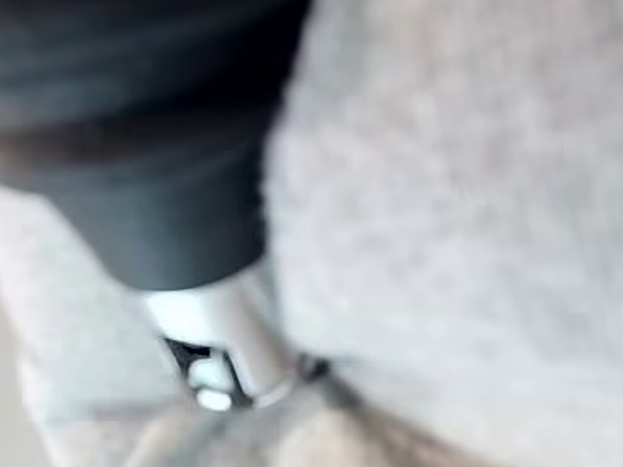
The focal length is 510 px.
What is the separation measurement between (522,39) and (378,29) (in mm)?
16

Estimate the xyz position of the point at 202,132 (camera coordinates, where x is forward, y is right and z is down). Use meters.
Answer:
(0.063, -0.014, -0.013)

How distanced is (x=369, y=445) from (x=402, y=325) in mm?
24

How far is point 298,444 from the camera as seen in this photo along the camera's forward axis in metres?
0.09

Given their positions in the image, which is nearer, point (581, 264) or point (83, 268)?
point (581, 264)

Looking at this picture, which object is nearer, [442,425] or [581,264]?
[581,264]

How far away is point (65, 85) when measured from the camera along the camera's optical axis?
61 mm

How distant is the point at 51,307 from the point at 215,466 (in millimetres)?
41

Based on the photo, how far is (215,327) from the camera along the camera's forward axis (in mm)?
80

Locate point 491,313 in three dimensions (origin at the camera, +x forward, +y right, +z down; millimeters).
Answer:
(62, 22, 10)

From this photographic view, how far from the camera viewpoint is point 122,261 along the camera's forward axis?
74mm

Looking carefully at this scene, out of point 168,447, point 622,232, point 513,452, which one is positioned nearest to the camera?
point 622,232

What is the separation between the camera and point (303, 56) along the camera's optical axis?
6.3cm

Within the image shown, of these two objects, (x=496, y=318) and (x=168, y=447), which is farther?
(x=168, y=447)

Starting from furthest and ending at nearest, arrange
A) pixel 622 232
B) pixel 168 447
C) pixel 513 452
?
pixel 168 447 → pixel 513 452 → pixel 622 232

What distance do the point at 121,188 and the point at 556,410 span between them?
62mm

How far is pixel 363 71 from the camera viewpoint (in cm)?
5.8

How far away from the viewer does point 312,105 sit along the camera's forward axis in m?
0.06

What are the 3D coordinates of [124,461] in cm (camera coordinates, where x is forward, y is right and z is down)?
(10.1, -3.5, 4.3)

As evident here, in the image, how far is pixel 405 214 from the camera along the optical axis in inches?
2.43

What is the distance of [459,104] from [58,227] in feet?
0.23

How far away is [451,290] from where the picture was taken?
0.06 m
